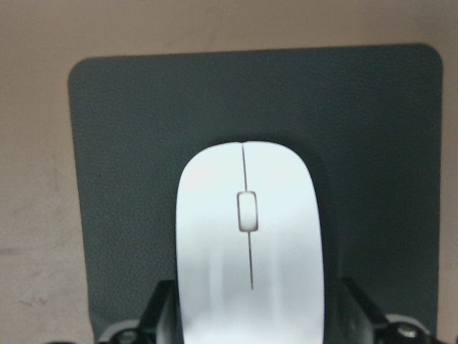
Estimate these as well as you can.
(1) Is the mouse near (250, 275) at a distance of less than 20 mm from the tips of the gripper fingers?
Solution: no
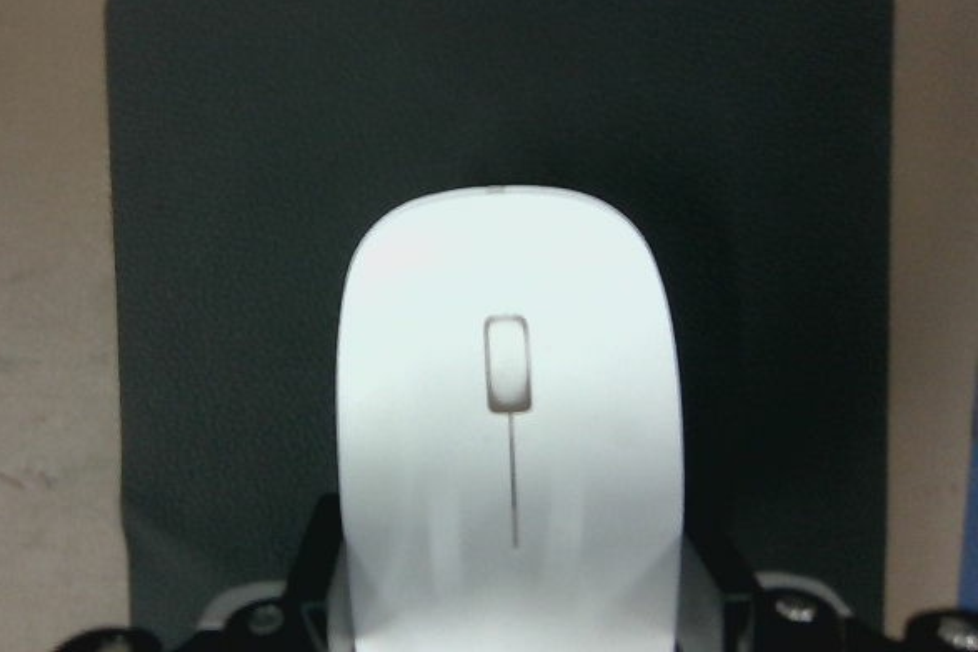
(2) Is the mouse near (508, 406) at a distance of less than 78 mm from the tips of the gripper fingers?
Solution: yes
